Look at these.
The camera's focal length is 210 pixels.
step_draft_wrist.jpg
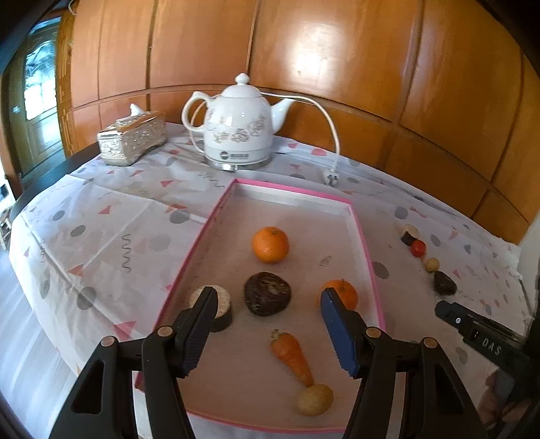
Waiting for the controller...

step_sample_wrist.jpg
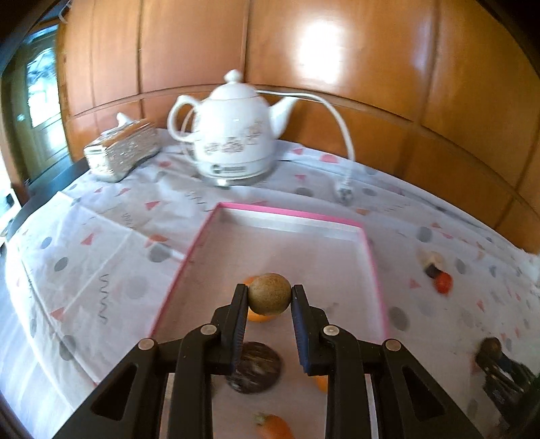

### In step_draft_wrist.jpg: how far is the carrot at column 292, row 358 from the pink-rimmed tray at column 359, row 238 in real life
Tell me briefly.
Around 0.167 m.

